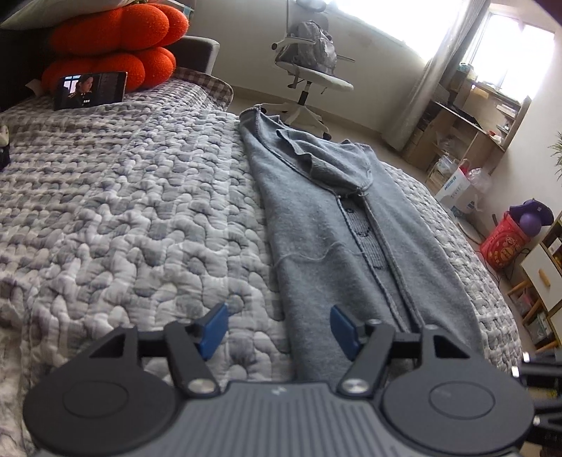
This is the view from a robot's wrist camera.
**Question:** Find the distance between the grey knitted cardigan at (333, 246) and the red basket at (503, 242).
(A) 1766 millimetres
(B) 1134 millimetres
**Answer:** (A)

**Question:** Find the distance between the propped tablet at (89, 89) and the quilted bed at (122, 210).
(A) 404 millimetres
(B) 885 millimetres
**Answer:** (A)

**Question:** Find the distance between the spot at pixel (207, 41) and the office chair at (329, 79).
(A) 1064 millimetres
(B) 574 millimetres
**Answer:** (A)

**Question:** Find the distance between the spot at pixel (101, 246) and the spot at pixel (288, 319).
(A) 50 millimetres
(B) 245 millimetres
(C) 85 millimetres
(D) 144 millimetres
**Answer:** (D)

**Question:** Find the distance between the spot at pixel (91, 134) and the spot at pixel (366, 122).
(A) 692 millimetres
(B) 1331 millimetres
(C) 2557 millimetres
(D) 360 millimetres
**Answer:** (C)

